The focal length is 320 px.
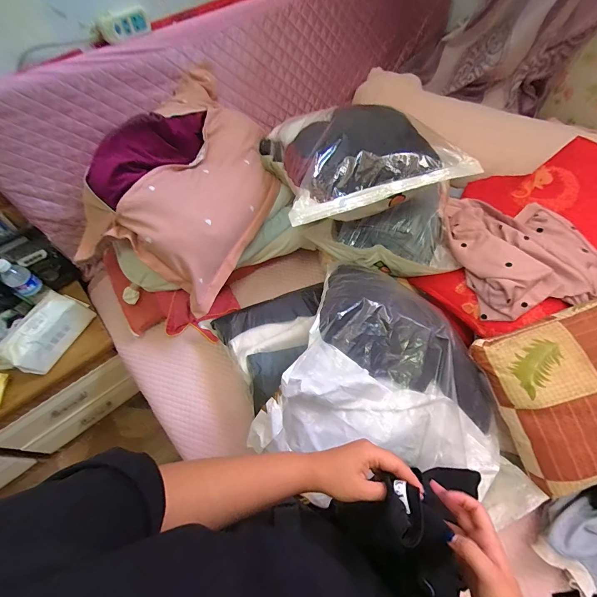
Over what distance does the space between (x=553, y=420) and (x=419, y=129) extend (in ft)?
2.29

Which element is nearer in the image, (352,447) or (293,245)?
(352,447)

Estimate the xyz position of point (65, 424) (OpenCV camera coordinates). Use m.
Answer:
(-0.793, 0.428, 1.080)

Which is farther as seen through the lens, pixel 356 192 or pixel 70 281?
pixel 70 281

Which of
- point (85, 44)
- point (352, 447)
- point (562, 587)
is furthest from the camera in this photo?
point (85, 44)

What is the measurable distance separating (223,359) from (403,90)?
1.15 meters

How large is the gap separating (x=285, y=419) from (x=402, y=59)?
4.774 ft

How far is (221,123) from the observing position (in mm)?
853

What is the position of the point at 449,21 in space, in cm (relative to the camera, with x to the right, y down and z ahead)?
(60.9, -111.7, 128.1)

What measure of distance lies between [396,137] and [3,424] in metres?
1.33

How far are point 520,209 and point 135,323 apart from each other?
114.8 cm

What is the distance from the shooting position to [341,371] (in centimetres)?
63.6

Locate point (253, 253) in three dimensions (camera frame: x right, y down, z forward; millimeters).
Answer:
(-133, -132, 937)

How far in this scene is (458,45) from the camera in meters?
1.14

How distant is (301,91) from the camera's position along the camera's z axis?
1109 mm

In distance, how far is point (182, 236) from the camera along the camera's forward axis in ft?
2.49

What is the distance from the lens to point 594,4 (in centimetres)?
94.3

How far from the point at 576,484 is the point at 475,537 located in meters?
0.42

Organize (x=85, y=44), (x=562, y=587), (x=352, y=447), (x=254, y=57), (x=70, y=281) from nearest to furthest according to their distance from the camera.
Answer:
1. (x=352, y=447)
2. (x=562, y=587)
3. (x=85, y=44)
4. (x=254, y=57)
5. (x=70, y=281)

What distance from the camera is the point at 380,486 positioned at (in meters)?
0.36

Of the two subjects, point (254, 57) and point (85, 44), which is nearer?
point (85, 44)

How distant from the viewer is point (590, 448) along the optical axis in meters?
0.60

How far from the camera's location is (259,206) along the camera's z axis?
86.4 cm
